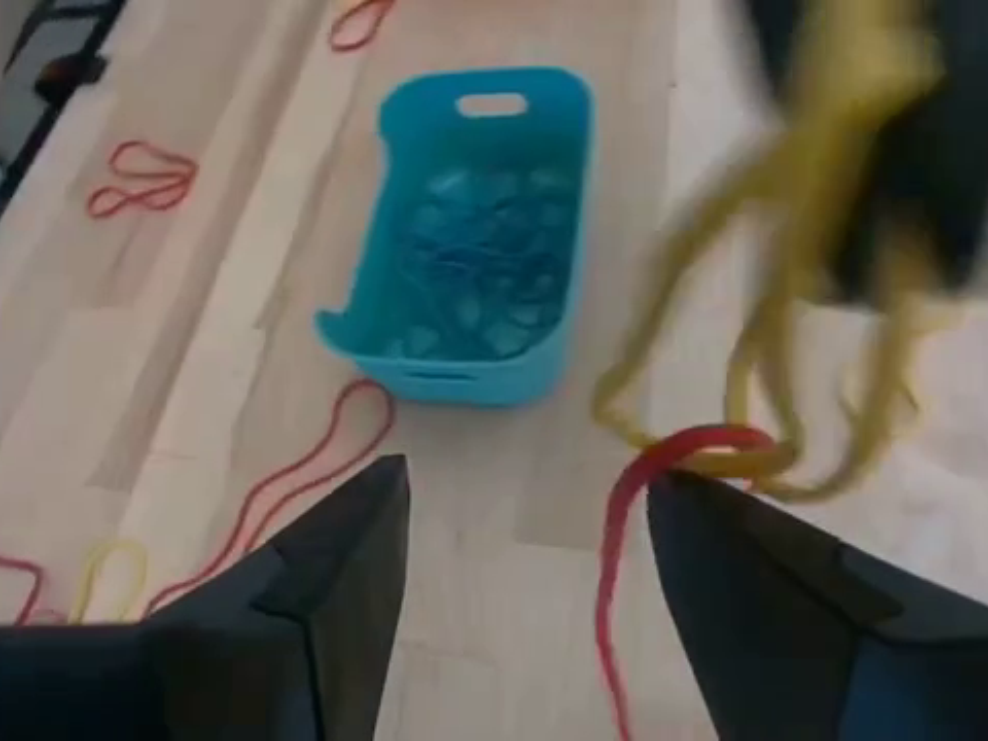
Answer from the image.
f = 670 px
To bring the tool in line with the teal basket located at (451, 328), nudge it left.
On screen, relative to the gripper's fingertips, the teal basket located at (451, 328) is higher.
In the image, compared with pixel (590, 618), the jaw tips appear higher.
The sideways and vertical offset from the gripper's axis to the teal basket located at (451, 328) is 1.7 cm left and 3.4 cm down.
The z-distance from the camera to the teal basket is 31.8 cm.
